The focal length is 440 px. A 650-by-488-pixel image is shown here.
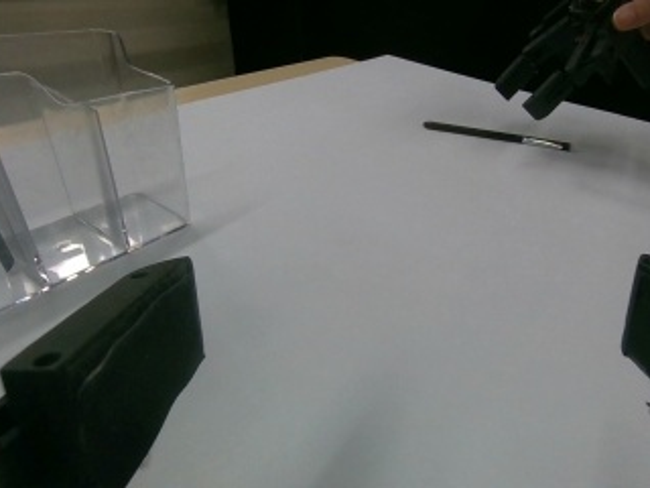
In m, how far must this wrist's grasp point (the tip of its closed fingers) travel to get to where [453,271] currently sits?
0.16

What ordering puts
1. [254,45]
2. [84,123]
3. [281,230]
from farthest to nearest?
[254,45] → [281,230] → [84,123]

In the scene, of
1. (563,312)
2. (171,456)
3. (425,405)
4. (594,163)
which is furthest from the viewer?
(594,163)

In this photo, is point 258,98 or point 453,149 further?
point 258,98

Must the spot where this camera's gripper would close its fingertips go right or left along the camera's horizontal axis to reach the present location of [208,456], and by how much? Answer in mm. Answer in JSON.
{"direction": "left", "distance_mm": 62}

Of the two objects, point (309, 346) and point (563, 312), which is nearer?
point (309, 346)

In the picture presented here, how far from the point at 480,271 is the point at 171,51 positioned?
175.2 cm

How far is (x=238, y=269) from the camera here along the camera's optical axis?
0.817 ft

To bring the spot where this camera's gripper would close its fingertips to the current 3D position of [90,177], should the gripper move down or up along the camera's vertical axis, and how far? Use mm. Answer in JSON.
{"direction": "up", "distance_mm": 38}

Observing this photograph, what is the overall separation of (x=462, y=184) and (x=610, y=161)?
0.19m

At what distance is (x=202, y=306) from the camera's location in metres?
0.22

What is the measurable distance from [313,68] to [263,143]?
343 mm

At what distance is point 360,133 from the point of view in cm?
42.4

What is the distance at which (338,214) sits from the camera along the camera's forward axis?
0.989 ft

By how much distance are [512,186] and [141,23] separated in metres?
1.60

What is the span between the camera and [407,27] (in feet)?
4.19

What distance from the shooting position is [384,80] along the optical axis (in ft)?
1.88

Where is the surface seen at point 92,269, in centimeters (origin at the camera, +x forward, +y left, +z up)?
(24.1, 12.0, -1.3)

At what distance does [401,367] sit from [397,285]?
0.185 ft

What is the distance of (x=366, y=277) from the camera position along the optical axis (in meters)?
0.25

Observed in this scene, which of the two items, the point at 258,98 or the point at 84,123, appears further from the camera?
the point at 258,98

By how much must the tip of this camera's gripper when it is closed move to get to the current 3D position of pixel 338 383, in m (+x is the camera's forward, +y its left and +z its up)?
(0.078, 0.015, -0.053)

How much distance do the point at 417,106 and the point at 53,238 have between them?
0.40 meters

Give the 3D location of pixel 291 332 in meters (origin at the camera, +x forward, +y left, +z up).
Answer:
(0.213, 0.015, -0.042)

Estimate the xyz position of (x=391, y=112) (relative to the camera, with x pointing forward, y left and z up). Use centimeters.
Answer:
(47.6, -7.3, 14.3)

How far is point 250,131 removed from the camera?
16.00 inches

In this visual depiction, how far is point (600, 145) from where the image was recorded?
444 mm
